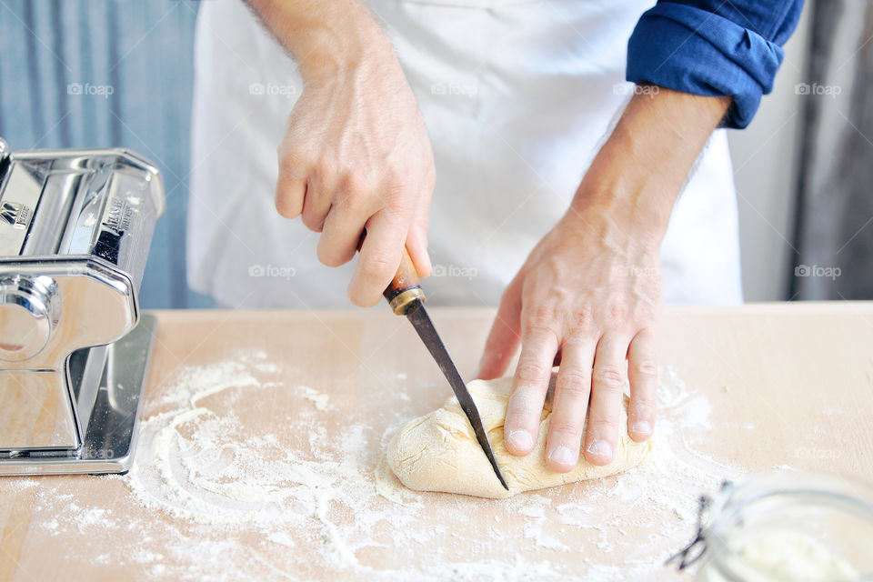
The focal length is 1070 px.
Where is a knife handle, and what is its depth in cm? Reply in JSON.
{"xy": [401, 284], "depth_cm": 75.0}
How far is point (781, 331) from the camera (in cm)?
87.4
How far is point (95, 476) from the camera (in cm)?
74.1
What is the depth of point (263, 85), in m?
0.99
